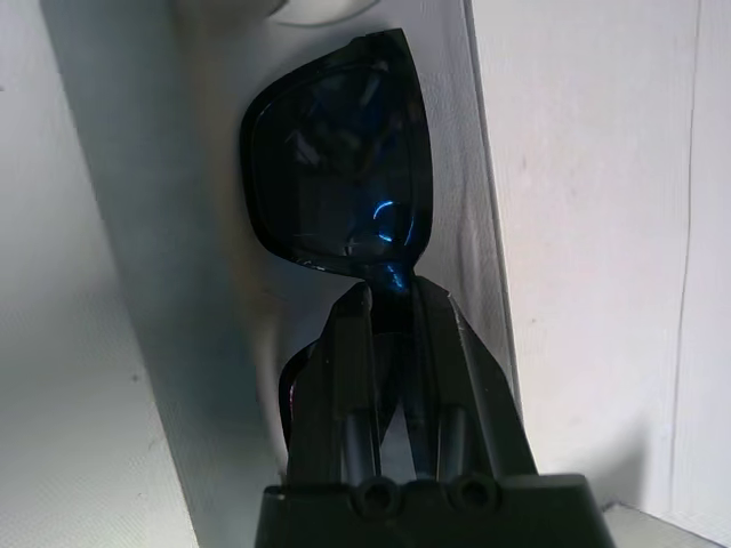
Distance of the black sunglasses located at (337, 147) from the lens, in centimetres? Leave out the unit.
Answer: 12.2
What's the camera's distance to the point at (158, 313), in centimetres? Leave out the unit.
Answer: 11.8
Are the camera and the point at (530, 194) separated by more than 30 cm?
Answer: no
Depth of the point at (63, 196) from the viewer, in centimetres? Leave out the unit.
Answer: 10.4
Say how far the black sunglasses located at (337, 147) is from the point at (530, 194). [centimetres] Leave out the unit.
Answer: 10.3
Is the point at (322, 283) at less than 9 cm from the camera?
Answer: no
